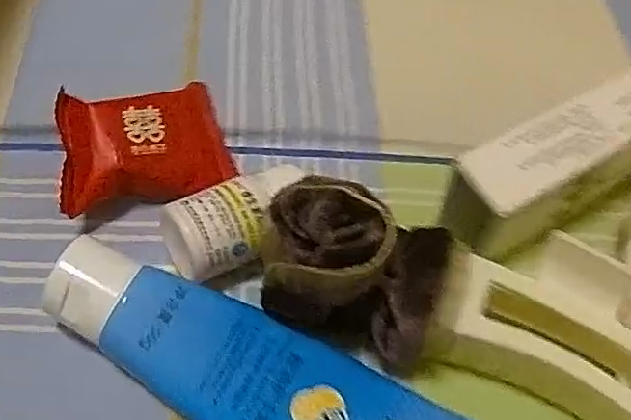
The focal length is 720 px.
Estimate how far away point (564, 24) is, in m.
0.33
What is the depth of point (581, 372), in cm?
20.5
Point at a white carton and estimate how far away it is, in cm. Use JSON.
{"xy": [529, 180], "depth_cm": 22.5}
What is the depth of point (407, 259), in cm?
20.6
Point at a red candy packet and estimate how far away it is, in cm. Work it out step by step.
Position in the image: (159, 145)
Edges: (143, 95), (149, 200)
Apparent size = sqrt((149 - 143)^2 + (200 - 95)^2) = 105 px
Actual size ≈ 3.7 cm
Distance = focal length * actual size / apparent size = 720 * 3.7 / 105 = 25.4 cm
